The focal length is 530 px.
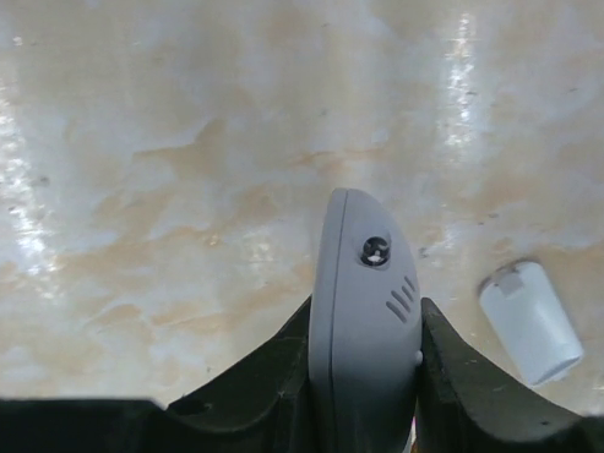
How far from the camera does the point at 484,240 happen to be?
18.6cm

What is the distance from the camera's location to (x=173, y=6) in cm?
15.1

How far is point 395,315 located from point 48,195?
0.12m

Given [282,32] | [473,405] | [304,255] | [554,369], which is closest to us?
[473,405]

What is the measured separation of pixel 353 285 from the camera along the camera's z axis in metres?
0.09

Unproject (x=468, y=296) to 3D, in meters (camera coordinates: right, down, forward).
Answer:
(0.064, 0.027, 0.196)

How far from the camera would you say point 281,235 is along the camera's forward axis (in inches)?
7.10

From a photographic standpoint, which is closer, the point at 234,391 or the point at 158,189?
the point at 234,391

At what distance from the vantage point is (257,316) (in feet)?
0.63

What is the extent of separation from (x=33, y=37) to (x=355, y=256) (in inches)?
4.45

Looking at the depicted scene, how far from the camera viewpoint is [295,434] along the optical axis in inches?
2.98

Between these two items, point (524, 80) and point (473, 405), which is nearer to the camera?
point (473, 405)

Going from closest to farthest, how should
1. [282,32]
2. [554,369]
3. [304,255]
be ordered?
[282,32]
[304,255]
[554,369]

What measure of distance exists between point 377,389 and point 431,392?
0.01 m

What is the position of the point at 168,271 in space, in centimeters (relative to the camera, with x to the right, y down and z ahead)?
(-4.4, 1.5, 18.3)

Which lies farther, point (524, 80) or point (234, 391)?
point (524, 80)

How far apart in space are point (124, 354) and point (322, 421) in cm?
12.4

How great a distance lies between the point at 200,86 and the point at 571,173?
127mm

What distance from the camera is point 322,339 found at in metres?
0.09

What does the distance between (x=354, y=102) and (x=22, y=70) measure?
0.09 m

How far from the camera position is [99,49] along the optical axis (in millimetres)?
154

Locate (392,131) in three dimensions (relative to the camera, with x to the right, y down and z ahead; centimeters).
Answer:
(2.9, -3.0, 16.8)

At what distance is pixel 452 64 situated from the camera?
0.16 m
